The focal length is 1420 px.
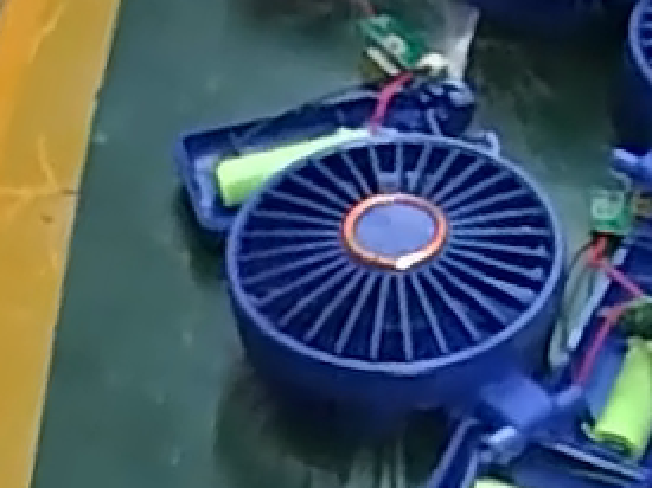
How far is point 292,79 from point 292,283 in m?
0.132

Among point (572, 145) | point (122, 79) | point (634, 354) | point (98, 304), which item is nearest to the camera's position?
point (634, 354)

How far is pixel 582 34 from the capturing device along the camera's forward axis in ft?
1.562

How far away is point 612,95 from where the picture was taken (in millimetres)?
454

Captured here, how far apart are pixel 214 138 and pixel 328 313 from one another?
0.319 ft

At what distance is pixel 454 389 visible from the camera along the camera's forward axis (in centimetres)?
35.6

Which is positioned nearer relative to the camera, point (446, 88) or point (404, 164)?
point (404, 164)

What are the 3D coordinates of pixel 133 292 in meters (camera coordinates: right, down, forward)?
(-0.055, 0.014, 0.417)

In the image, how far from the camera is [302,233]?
377mm

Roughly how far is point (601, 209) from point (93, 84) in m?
0.181

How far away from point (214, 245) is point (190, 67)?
9.7cm

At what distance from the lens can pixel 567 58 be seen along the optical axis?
0.477 m

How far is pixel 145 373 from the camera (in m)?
0.394

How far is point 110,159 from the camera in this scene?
1.519 ft

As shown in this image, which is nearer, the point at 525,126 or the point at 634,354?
the point at 634,354

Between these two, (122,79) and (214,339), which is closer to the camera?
(214,339)

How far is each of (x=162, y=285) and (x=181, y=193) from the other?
0.038 meters

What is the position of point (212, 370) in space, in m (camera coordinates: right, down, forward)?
(-0.031, 0.035, 0.393)

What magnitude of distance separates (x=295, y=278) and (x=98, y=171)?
0.111 m

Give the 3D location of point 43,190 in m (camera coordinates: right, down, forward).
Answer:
(-0.086, -0.016, 0.452)

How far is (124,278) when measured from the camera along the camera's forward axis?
421mm

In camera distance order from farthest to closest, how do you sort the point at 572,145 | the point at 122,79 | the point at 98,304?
1. the point at 122,79
2. the point at 572,145
3. the point at 98,304

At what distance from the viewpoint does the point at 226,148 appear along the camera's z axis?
1.470 ft
